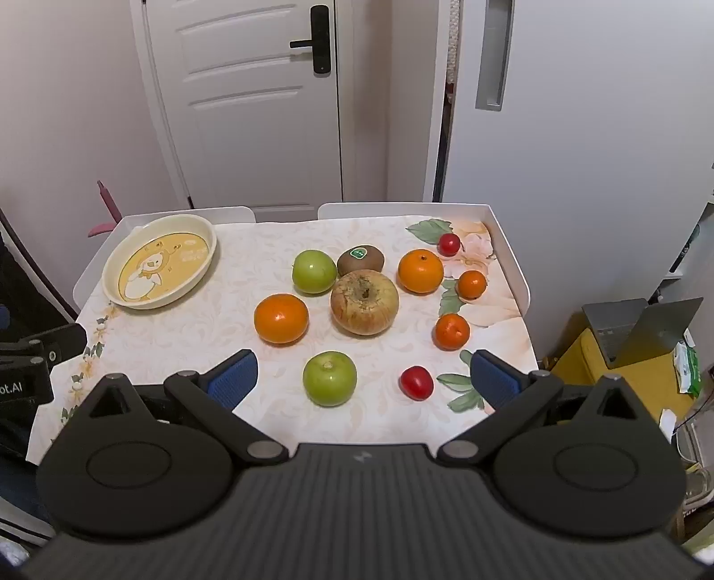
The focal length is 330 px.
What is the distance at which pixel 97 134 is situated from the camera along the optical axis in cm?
81.2

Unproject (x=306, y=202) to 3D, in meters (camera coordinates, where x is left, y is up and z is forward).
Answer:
(0.252, 0.335, 1.514)

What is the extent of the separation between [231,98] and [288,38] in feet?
1.117

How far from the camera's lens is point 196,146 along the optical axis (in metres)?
1.271

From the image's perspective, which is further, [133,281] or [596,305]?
[596,305]

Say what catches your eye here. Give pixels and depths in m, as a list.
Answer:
- white-rimmed table (505, 251): 0.439 m
- large wrinkled yellow-brown apple (364, 302): 0.343 m
- green apple (313, 271): 0.397 m
- green sticker (359, 253): 0.424 m

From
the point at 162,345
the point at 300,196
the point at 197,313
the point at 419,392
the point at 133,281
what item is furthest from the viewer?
the point at 300,196

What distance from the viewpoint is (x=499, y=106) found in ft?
1.492

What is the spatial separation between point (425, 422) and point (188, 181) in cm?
152.6

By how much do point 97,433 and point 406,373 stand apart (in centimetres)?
30.0

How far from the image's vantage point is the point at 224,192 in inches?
57.15

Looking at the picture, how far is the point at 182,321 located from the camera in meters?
0.390

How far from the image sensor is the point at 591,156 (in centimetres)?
50.5

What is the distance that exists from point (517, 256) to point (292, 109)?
1.009 m

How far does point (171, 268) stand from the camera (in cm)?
45.2

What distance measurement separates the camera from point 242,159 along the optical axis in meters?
1.341

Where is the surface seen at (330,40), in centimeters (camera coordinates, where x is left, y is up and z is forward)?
(11.0, 85.1, 99.2)

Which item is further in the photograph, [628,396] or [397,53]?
[397,53]
